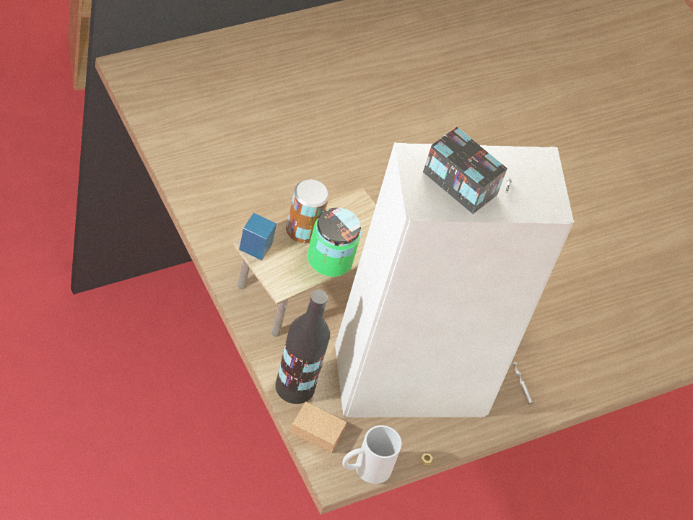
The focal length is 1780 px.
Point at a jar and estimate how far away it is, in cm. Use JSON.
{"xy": [334, 242], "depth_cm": 326.7}
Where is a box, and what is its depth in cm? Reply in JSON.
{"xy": [464, 170], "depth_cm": 284.6}
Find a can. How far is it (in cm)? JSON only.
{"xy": [306, 209], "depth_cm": 330.1}
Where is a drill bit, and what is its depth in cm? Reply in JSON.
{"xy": [522, 384], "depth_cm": 344.8}
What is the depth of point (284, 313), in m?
3.369
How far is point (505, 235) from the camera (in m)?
2.919
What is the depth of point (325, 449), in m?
3.298
